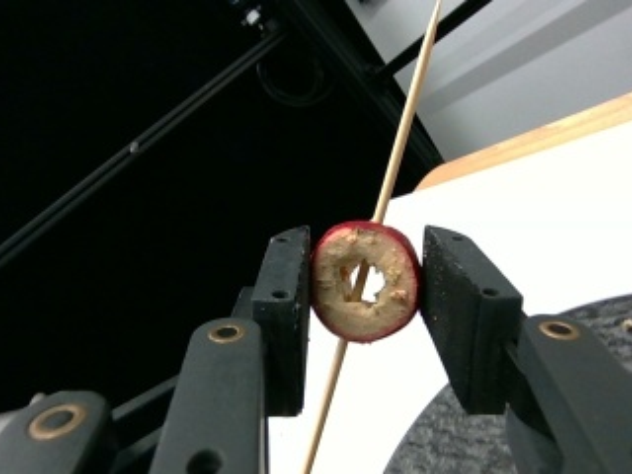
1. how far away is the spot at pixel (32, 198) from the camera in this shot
approximately 112.3 cm
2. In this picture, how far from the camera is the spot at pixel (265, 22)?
approximately 147.1 cm
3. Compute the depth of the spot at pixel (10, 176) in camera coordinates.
approximately 111.0 cm
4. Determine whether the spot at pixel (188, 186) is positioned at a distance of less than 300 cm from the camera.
yes
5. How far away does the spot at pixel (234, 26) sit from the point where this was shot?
approximately 144.1 cm
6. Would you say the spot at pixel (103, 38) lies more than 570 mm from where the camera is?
yes
